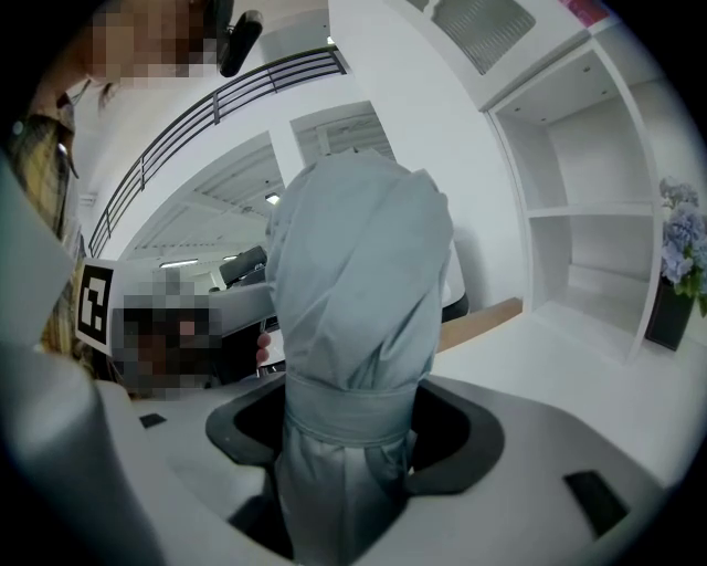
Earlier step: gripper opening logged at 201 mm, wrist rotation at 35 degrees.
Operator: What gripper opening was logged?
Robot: 201 mm
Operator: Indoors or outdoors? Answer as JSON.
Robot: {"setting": "indoors"}
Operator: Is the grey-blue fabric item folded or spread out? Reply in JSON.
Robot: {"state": "folded"}
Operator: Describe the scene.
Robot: A bundled grey-blue fabric item with a band around it stands in the centre, between the dark jaws of a gripper. White shelves and a dark vase of blue flowers are on the right, and a person in a yellow plaid shirt is on the left. Behind them are white walls and a curved upper railing.
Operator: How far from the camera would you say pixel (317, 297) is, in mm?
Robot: 67mm.
